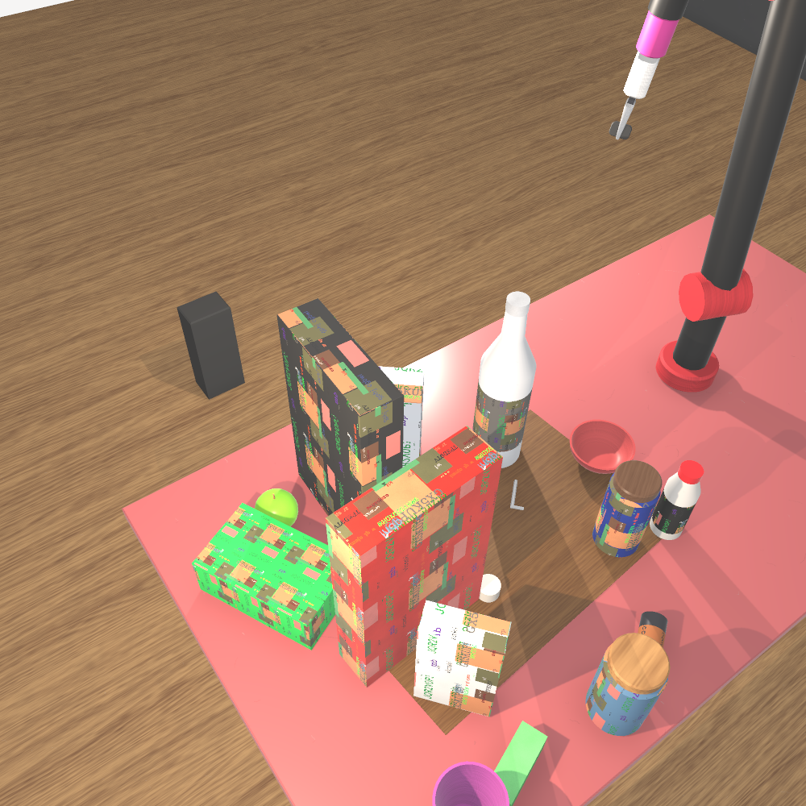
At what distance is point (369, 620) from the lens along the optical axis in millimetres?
864

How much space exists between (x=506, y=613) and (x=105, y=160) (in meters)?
3.015

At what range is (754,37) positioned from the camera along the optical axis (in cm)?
412.0

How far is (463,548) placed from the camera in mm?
921

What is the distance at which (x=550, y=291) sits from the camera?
2.858 metres

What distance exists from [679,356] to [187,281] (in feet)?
6.604

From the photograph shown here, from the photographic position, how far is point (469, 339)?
4.603ft

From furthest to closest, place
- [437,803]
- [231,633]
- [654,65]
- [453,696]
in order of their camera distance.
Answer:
[654,65] → [231,633] → [453,696] → [437,803]

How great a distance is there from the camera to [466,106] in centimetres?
374.3

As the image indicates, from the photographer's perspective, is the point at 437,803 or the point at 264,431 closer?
the point at 437,803

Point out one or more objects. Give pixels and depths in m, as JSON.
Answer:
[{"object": "box", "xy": [270, 575], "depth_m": 1.010}, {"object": "jar", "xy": [627, 683], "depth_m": 0.856}]

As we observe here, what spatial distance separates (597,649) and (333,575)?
0.382 metres

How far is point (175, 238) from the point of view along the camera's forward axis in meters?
3.035

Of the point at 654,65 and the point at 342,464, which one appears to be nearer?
the point at 342,464

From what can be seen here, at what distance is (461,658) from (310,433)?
35.0 cm

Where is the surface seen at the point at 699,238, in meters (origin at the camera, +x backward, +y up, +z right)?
(-1.608, 0.328, 0.593)

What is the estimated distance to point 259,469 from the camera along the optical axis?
1.207 metres

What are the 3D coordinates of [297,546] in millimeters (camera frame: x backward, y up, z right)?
(-1039, -185, -137)
